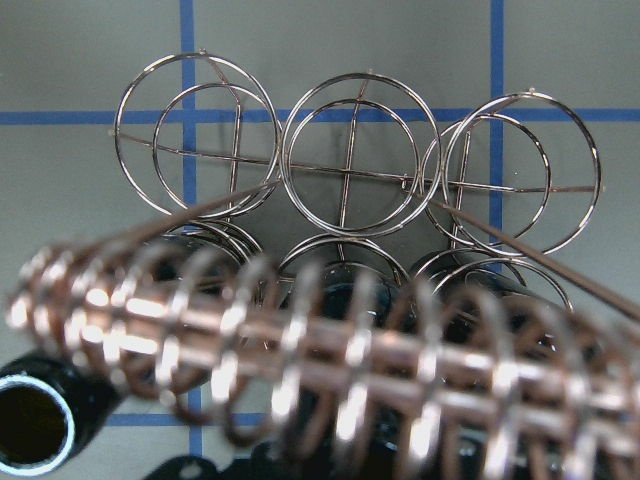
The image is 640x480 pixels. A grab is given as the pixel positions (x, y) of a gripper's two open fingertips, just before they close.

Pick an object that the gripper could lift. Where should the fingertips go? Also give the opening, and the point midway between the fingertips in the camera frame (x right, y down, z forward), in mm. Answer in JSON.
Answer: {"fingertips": [[515, 158], [533, 78]], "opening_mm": 56, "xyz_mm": [138, -82, 320]}

